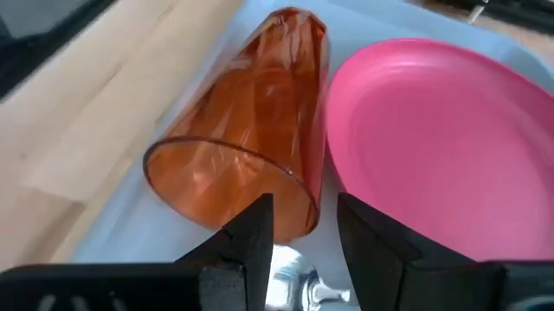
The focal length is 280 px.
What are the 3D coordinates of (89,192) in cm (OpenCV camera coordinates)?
(-12.8, 2.4, 18.5)

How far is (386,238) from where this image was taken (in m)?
0.069

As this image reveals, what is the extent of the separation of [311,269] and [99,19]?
312 millimetres

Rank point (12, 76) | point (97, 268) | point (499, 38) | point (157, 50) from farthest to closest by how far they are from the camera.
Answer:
point (499, 38)
point (157, 50)
point (12, 76)
point (97, 268)

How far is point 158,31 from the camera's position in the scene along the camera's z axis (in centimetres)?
28.9

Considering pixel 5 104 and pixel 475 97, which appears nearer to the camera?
pixel 5 104

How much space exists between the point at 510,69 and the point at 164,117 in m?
0.325

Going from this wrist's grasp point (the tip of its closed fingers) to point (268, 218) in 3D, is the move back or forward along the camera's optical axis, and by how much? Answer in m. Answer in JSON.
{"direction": "back", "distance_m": 0.024}

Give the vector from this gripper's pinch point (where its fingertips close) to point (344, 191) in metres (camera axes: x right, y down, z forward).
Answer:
(0.029, 0.004, 0.070)

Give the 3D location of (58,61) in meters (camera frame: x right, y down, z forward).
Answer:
(-0.195, -0.083, 0.242)

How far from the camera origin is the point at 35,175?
184mm

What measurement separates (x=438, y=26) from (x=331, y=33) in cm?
13.6

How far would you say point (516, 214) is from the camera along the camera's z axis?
0.724 feet

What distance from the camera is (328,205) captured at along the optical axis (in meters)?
0.209

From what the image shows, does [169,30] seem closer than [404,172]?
No

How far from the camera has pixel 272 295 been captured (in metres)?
0.165

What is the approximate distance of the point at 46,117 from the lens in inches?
8.26

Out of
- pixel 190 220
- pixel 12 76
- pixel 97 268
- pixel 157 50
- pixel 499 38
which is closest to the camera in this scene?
pixel 97 268

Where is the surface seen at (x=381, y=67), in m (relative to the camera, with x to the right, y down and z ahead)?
(0.091, -0.082, 0.257)

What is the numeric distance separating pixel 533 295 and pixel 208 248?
0.183 ft

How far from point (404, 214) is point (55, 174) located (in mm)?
246

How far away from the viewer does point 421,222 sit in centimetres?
20.6

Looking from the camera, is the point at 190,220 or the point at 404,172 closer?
the point at 190,220

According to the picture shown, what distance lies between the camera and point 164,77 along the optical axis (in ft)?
0.835

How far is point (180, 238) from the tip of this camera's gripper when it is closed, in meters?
0.106

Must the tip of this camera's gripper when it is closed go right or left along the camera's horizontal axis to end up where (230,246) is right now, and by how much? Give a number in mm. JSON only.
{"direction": "left", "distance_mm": 22}

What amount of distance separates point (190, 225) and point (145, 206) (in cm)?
3.1
